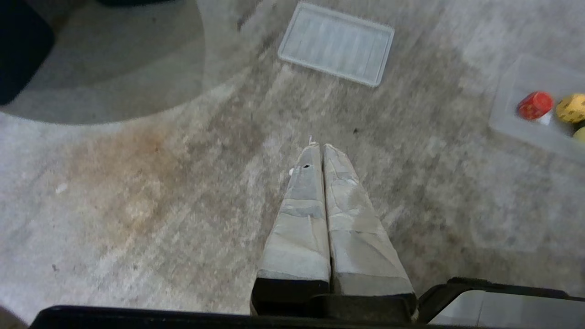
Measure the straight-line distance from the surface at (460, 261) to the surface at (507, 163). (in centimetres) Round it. They're about 26cm apart.
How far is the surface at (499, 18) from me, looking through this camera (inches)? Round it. Around 32in.
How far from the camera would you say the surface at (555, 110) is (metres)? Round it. Maybe 0.72m.
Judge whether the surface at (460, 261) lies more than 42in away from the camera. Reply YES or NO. NO
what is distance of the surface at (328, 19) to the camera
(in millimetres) The depth is 790mm.
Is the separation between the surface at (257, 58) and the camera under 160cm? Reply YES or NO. YES
